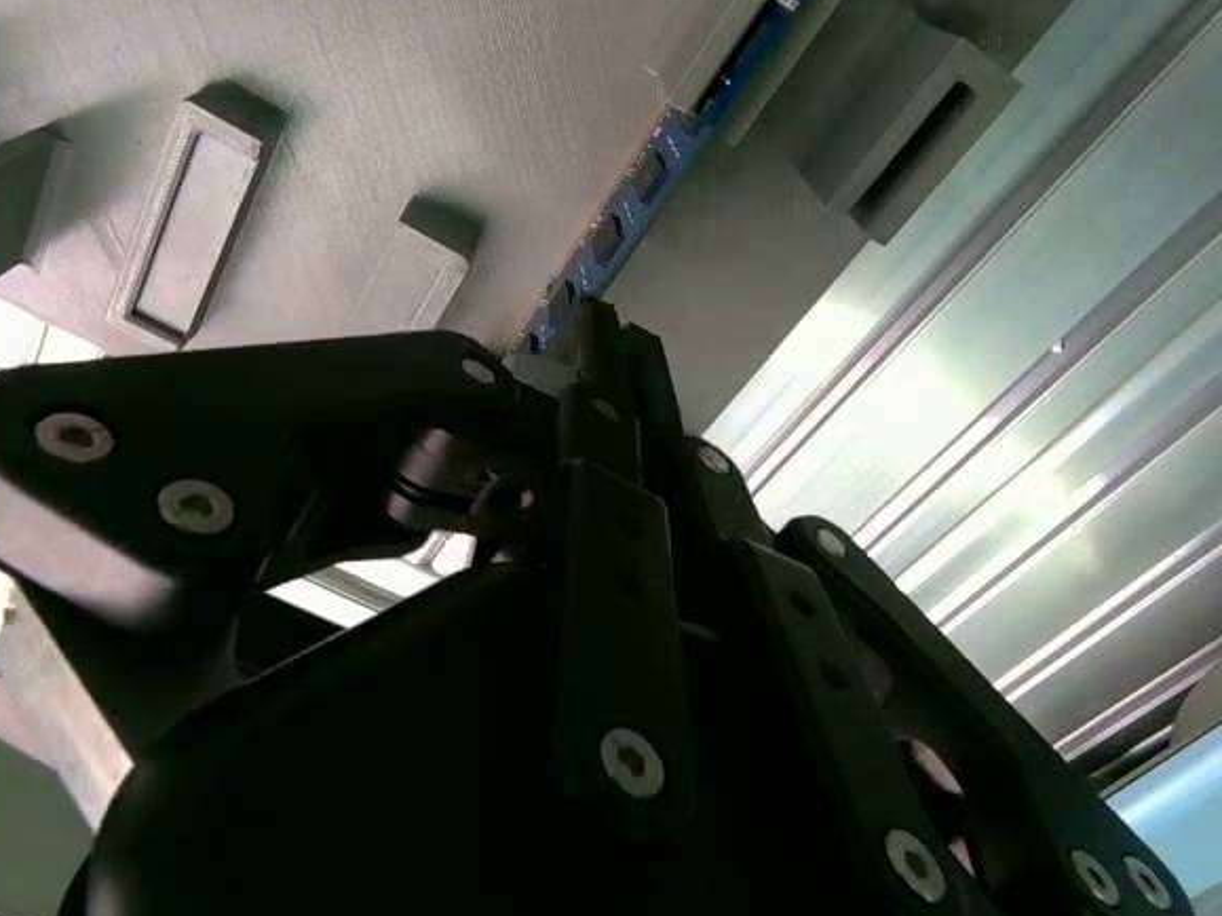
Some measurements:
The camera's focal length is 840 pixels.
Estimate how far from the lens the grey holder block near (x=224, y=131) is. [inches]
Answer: About 6.5 inches.
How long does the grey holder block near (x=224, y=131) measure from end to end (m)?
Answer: About 0.060 metres.
